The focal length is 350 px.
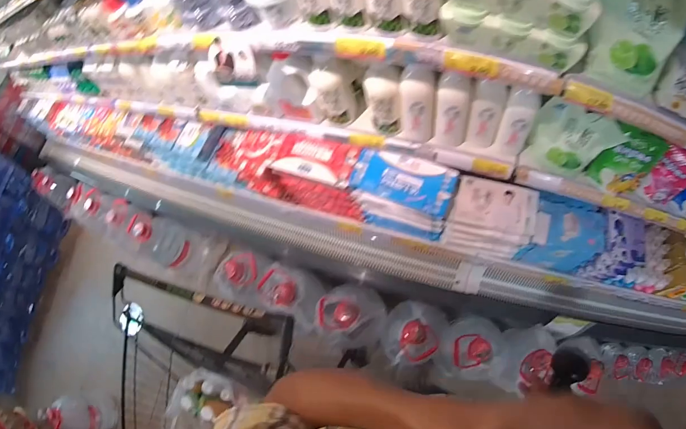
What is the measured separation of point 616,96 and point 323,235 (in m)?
1.01

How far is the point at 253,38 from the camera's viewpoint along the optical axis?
591 millimetres

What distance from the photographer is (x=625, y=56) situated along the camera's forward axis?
0.35 m

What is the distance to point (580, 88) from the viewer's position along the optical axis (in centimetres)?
44.3

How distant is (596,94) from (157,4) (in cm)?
89.7

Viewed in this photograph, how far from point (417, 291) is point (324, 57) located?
0.89 m

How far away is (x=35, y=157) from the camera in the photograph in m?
1.58

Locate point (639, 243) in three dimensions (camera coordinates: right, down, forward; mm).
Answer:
(827, 96, 692)

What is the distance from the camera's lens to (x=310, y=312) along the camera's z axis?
1148 millimetres

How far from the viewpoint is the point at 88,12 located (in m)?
0.62

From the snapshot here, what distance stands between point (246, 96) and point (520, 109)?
661mm

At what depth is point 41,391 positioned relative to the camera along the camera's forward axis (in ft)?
4.68

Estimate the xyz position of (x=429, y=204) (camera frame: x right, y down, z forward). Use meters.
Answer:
(0.210, -0.023, 0.822)

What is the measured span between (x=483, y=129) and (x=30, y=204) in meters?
2.40

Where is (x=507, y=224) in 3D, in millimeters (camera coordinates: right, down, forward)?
(420, 29, 813)

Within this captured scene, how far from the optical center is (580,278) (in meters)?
0.94

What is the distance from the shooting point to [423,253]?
3.650ft
